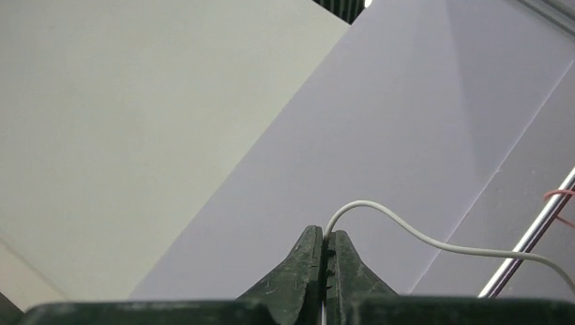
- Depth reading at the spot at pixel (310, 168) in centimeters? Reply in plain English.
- The distance from the camera to the spot at pixel (310, 168) comes out to 68.3cm.
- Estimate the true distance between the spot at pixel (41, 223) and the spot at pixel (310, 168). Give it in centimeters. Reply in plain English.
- Straight-line distance, the spot at pixel (41, 223) to the spot at pixel (310, 168): 51.1cm.
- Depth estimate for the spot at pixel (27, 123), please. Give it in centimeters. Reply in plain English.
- Judging by eye, the spot at pixel (27, 123) is 85.4cm from the camera.
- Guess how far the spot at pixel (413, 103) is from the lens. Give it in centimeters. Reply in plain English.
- The distance between the lens and the spot at pixel (413, 103) is 69.2cm.
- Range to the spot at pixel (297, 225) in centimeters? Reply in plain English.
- The depth of the spot at pixel (297, 225) is 66.0cm.
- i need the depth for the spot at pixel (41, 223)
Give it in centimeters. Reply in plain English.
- The distance between the lens and the spot at pixel (41, 223) is 78.5cm.
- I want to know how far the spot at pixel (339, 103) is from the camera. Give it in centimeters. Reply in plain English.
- The depth of the spot at pixel (339, 103) is 70.8cm.
